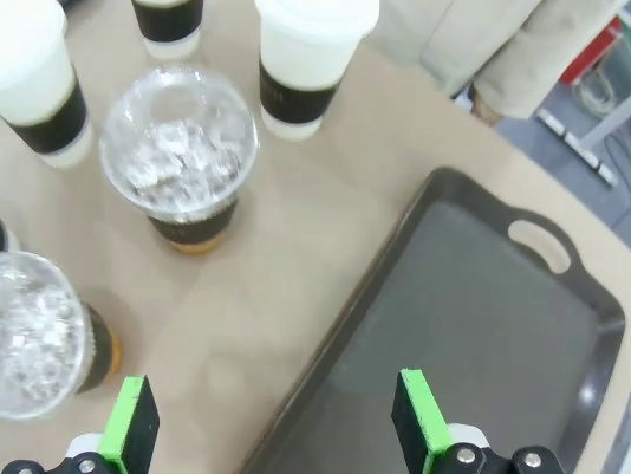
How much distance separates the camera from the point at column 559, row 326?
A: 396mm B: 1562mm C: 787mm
A

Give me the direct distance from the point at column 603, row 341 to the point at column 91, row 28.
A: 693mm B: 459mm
A

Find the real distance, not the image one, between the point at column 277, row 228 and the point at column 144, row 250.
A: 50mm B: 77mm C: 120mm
C

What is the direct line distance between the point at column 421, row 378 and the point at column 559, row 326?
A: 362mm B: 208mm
A

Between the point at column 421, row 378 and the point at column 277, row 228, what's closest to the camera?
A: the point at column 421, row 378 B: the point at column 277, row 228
A

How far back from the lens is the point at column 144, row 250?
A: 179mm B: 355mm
B

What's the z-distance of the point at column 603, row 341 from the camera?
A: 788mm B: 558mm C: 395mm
C

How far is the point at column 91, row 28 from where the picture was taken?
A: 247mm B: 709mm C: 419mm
C

